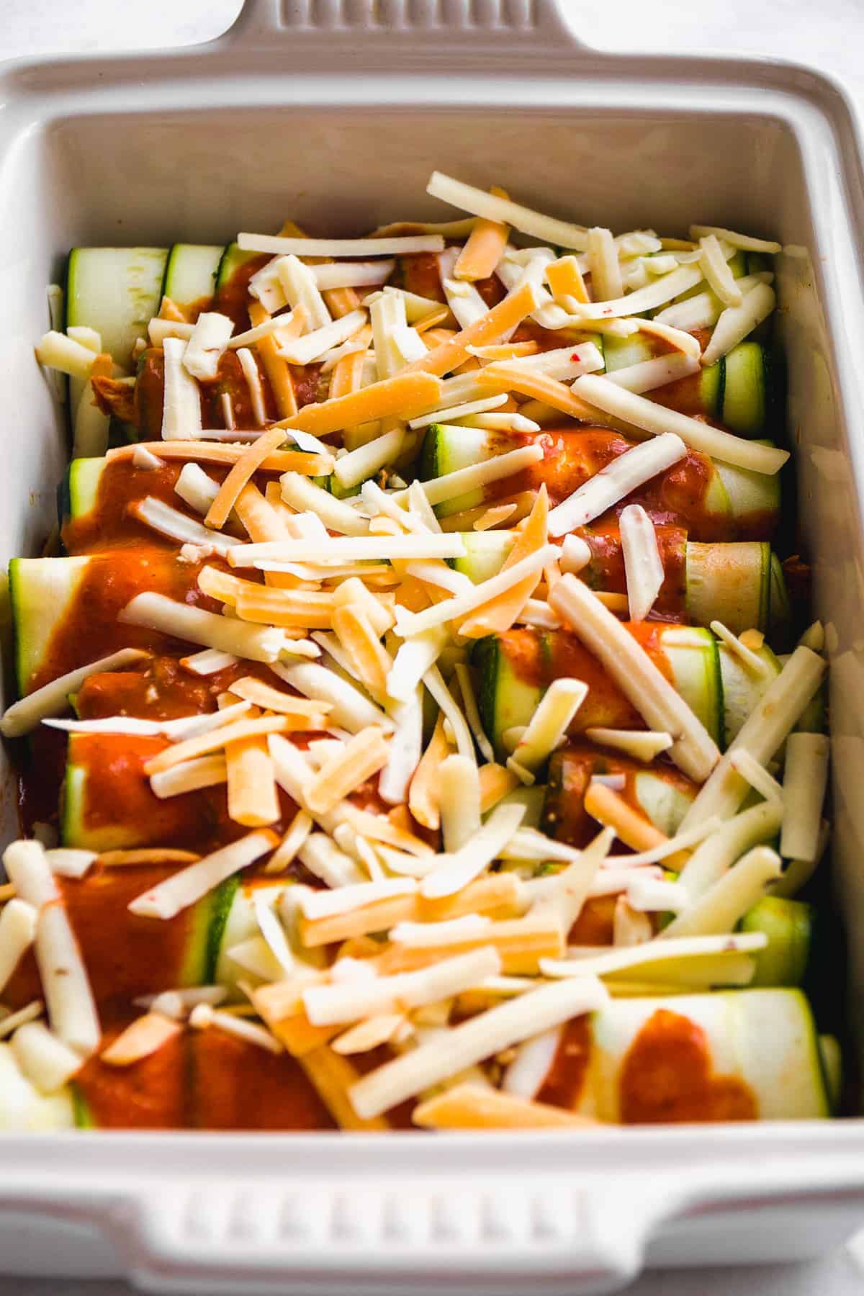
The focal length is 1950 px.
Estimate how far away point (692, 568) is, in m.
0.480
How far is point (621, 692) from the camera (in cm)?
45.3
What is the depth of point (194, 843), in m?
0.442
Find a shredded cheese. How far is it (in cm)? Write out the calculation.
Position in the image: (474, 1043)
Edges: (353, 1103), (599, 981)
Size in pixels = sqrt((599 - 353)^2 + (1103 - 981)^2) = 275 px
True size: about 5.6 cm
Distance from the camera = focal length * true size / size in pixels = 1950 * 5.6 / 275 = 39.7 cm
